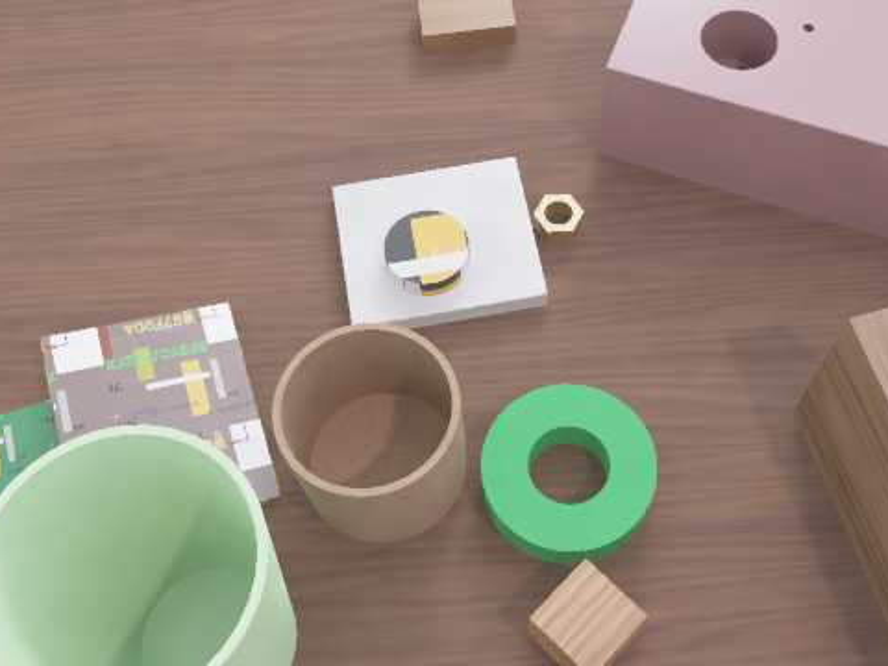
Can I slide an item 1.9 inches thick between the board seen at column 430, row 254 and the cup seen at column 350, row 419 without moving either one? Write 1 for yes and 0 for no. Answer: 0
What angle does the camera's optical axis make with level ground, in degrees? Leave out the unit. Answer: 63
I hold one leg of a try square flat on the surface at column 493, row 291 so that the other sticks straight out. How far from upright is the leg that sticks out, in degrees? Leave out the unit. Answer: 1
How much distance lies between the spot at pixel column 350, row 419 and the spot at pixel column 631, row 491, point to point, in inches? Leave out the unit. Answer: 4.7
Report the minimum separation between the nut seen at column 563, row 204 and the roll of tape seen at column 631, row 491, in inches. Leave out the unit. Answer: 3.0
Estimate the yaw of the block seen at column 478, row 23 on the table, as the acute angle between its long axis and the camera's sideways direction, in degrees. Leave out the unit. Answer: 7
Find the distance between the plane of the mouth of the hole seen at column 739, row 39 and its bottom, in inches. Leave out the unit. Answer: 1.2
